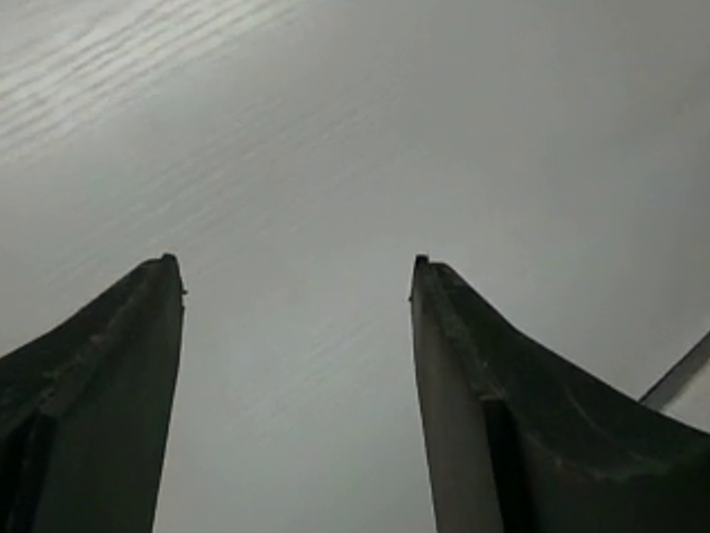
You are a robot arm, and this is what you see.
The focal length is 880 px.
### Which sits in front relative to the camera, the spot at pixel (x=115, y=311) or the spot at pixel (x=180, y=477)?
The spot at pixel (x=115, y=311).

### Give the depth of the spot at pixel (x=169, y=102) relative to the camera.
35 cm.

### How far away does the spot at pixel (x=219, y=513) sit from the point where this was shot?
37 cm.

